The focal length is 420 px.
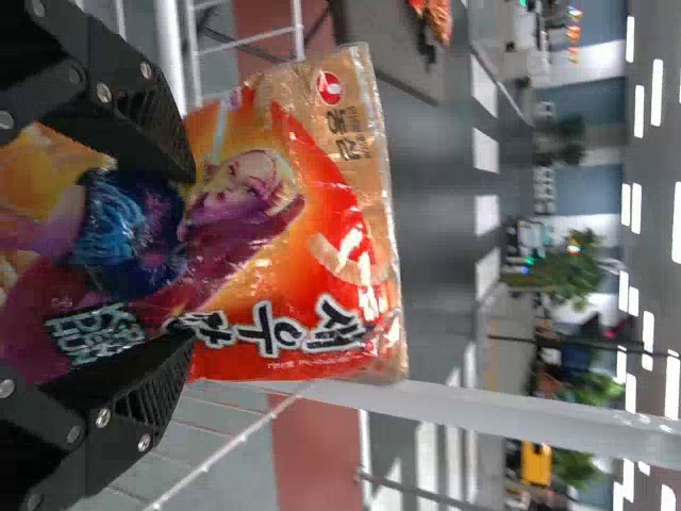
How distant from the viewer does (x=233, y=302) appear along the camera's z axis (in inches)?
6.11

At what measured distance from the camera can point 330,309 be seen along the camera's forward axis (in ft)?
0.542

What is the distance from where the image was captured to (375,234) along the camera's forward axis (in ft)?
0.576

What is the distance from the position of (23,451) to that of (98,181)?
0.094 m

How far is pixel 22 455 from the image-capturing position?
8.6 centimetres

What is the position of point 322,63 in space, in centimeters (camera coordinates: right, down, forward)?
(-0.9, -7.7, 16.8)

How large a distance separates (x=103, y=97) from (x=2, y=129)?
4.0cm

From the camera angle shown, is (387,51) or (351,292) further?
(387,51)

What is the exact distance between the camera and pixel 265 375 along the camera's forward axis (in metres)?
0.172

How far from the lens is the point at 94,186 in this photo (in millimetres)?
148

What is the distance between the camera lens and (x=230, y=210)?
0.509ft

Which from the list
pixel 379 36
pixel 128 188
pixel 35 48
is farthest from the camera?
pixel 379 36

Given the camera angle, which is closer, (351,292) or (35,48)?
(35,48)

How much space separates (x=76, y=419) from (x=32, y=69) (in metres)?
0.082

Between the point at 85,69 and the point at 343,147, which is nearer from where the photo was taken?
the point at 85,69

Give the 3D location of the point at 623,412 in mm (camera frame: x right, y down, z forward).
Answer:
(118, 68, 176)

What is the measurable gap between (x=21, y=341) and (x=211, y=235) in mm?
79

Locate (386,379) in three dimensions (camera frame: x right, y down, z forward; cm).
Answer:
(2.0, 6.2, 20.5)

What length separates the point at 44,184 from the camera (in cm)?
15.2

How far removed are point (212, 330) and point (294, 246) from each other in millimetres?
45

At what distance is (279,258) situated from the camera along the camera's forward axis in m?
0.158

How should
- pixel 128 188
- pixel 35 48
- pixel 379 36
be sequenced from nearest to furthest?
pixel 35 48, pixel 128 188, pixel 379 36
